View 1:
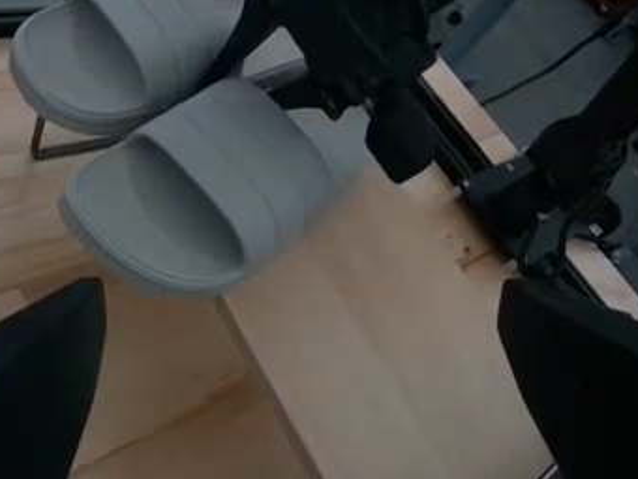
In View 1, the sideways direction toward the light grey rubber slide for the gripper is left.
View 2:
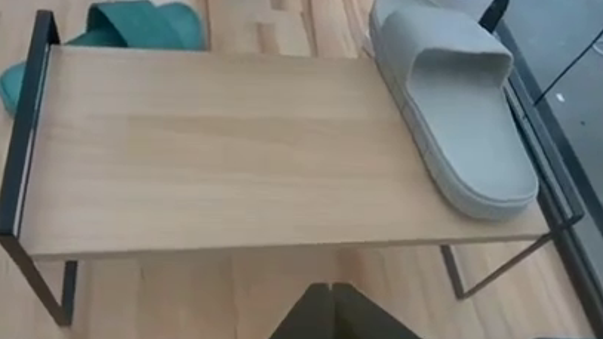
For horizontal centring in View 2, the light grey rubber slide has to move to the left.
